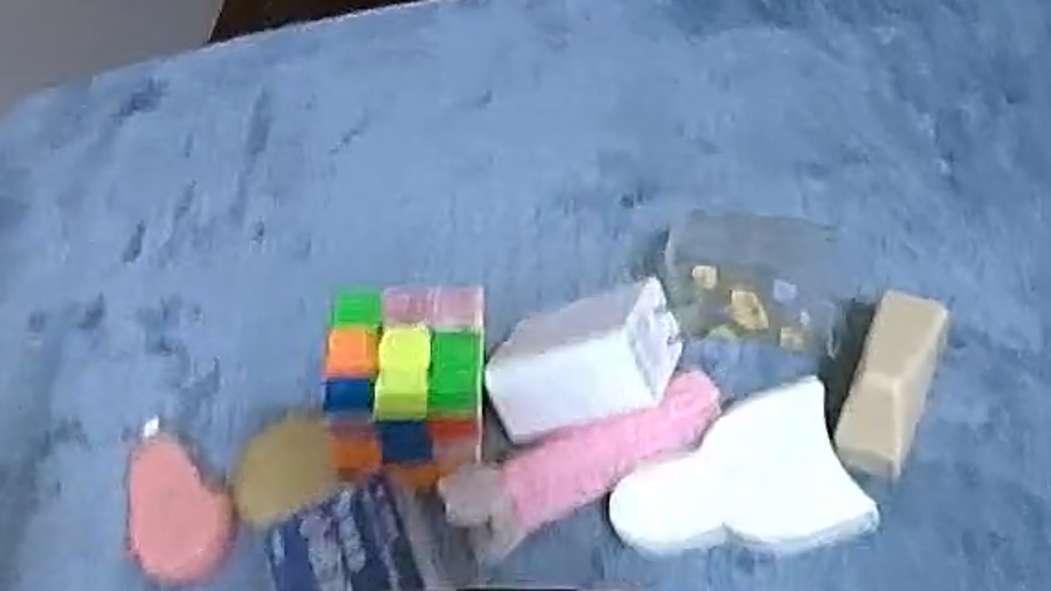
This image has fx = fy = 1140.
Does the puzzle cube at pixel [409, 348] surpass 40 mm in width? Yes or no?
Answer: yes
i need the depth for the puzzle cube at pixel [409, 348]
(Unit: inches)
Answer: 15.0
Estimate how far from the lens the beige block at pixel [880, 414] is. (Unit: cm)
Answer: 34.2
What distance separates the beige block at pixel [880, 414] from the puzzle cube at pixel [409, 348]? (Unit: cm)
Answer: 15.5
